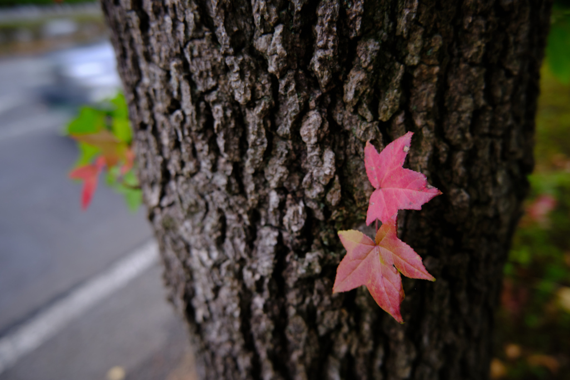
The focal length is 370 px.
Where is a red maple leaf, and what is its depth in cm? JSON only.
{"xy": [379, 266], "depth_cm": 24.4}
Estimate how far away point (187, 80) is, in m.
0.27
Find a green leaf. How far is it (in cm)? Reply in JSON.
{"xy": [87, 122], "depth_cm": 40.8}
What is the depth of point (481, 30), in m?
0.26
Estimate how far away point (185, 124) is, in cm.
28.5
